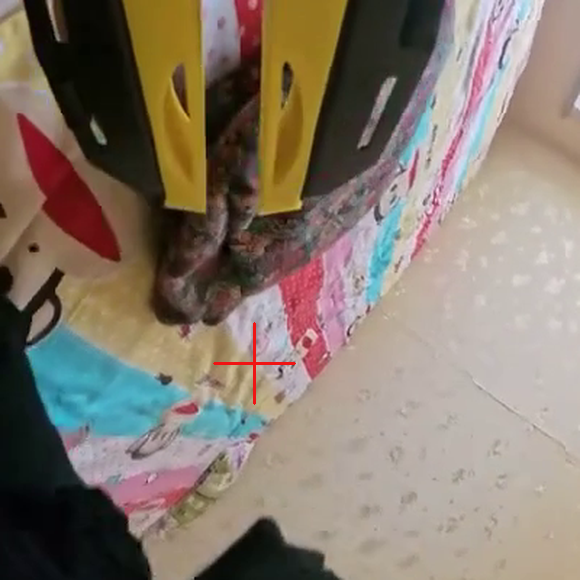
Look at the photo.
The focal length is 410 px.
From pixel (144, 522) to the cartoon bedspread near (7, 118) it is 1.44 m.
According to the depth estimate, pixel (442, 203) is 1.68 m from the camera.
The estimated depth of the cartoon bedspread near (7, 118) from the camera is 0.16 m.
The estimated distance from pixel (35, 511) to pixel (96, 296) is 0.22 m.
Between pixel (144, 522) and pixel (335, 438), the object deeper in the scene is pixel (335, 438).
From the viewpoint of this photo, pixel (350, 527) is 1.59 m away.
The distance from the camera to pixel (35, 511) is 0.15 m.
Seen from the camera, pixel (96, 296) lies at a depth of 0.34 m.
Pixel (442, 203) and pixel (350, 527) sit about 1.41 m from each other.
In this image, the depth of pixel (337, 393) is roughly 1.78 m.
